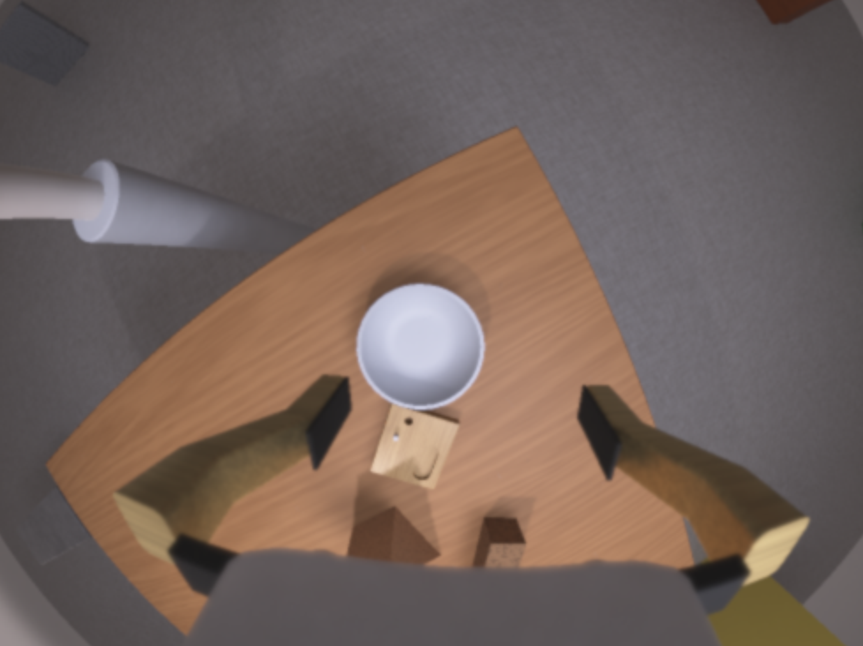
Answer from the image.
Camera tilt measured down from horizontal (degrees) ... 82
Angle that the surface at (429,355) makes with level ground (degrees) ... 0
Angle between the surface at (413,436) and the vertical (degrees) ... 89
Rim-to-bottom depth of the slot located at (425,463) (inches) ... 0.2
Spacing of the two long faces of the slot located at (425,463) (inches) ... 0.7
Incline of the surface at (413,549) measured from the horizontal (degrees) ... 90
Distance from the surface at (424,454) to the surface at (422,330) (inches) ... 4.5
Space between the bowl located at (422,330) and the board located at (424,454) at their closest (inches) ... 0.5
